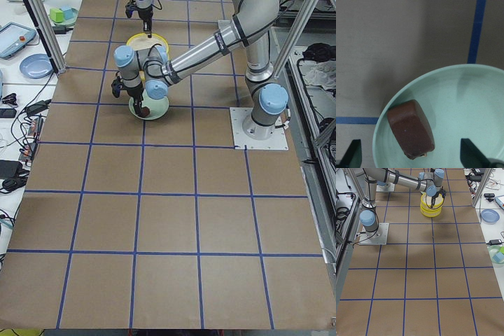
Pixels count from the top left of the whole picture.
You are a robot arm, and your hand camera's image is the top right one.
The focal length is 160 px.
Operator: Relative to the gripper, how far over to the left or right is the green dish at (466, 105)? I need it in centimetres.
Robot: Estimate: 7.2 centimetres to the right.
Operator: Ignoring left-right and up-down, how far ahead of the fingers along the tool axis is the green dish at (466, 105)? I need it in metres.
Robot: 0.040 metres in the pointing direction.
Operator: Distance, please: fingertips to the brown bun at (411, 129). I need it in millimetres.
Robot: About 14 millimetres.
